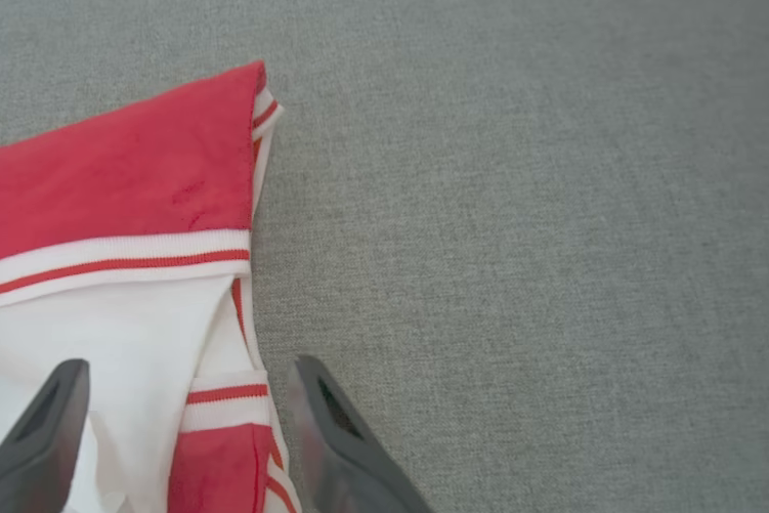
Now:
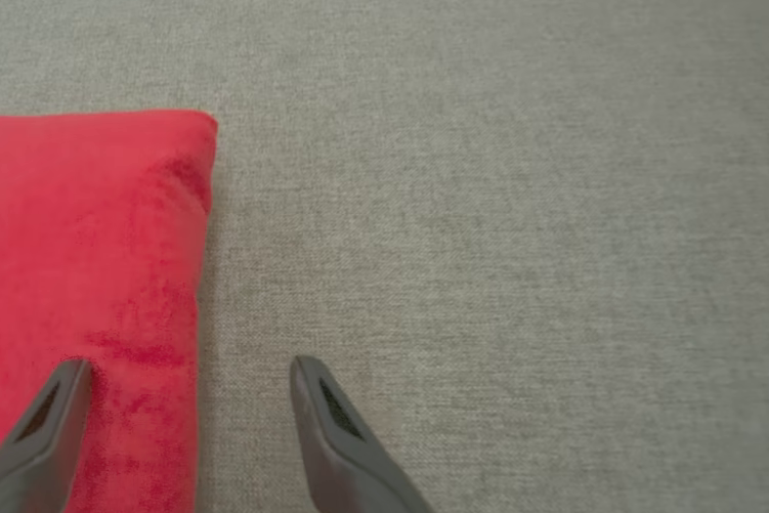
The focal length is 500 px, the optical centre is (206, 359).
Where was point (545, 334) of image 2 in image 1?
[345, 258]
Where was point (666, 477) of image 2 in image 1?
[423, 352]
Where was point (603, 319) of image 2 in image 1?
[388, 244]
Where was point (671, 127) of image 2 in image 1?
[463, 89]
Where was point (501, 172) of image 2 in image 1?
[325, 137]
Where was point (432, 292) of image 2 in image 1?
[267, 233]
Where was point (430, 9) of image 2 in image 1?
[287, 1]
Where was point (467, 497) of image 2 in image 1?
[284, 375]
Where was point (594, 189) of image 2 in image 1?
[394, 145]
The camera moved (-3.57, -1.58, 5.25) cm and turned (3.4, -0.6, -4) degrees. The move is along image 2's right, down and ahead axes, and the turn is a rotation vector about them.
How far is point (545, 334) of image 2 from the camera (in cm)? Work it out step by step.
In image 1: (345, 258)
Lens distortion: small
With the camera's turn undone = (345, 258) rotated by (-3.4, 0.6, 4) degrees = (355, 298)
Shift in x = 355 - 545 = -190 px
Pixels from centre = 355 - 206 = 149 px
Depth = (focal length * move right - pixels from centre * move ahead) / shift = (500 * (-3.57) - 149 * 5.25) / (-190) = (-1785 - 782.25) / (-190) = -2567.25 / (-190) = 13.5 cm
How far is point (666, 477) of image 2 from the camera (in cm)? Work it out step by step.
In image 1: (423, 352)
Lens distortion: too large to triangulate
Depth: about 11.6 cm
